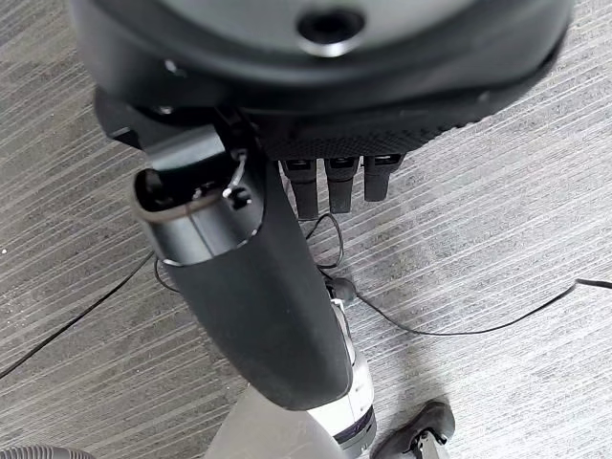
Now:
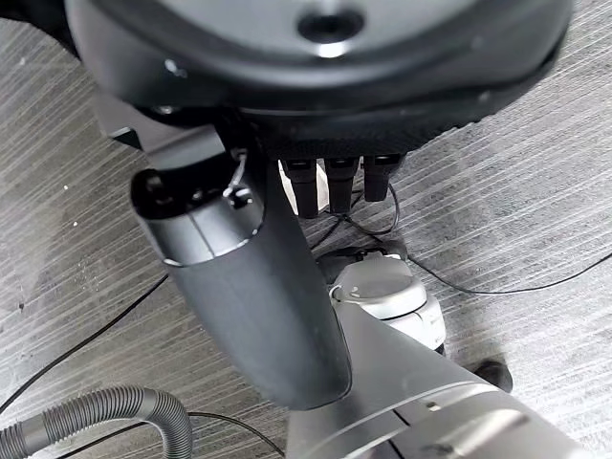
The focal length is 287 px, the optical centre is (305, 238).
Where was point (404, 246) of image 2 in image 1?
[352, 284]
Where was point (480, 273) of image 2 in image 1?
[424, 313]
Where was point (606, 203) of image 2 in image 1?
[535, 248]
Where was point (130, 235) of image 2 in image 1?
[64, 266]
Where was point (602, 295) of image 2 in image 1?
[536, 336]
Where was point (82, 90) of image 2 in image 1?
[27, 109]
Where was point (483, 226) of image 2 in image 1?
[426, 266]
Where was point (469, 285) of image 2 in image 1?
[414, 324]
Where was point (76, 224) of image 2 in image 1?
[4, 251]
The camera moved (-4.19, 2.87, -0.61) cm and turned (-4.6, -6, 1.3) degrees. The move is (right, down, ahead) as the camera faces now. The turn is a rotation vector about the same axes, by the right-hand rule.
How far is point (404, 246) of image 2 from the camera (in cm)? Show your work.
Same point in image 1: (352, 284)
Lens distortion: small
Without the rotation = (352, 284) rotated by (4.6, 6, -1.3) degrees = (384, 260)
Parallax in x = 384 - 404 = -20 px
Pixels from centre = 384 - 305 = 79 px
Depth = (focal length * move right - pixels from centre * move ahead) / parallax = (287 * (-4.19) - 79 * (-0.61)) / (-20) = (-1202.53 - (-48.19)) / (-20) = -1154.34 / (-20) = 57.7 cm
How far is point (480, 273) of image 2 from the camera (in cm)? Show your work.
Same point in image 1: (424, 313)
Lens distortion: small
Without the rotation = (424, 313) rotated by (4.6, 6, -1.3) degrees = (460, 289)
Parallax in x = 460 - 480 = -20 px
Pixels from centre = 460 - 305 = 155 px
Depth = (focal length * move right - pixels from centre * move ahead) / parallax = (287 * (-4.19) - 155 * (-0.61)) / (-20) = (-1202.53 - (-94.55)) / (-20) = -1107.98 / (-20) = 55.4 cm
